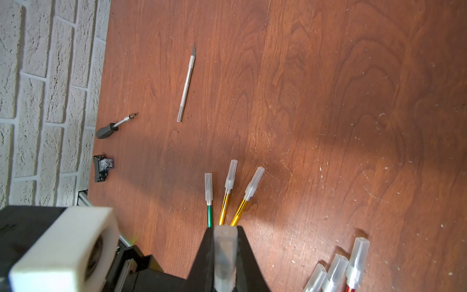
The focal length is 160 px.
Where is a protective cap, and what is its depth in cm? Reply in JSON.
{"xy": [231, 177], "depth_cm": 23.7}
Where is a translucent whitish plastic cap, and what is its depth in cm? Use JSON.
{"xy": [252, 187], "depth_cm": 22.0}
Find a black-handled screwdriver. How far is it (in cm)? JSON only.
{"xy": [104, 132], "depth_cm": 43.8}
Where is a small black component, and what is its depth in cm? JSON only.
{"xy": [103, 163], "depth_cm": 43.9}
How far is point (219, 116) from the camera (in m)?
0.26
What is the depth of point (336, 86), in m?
0.18
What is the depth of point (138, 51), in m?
0.40
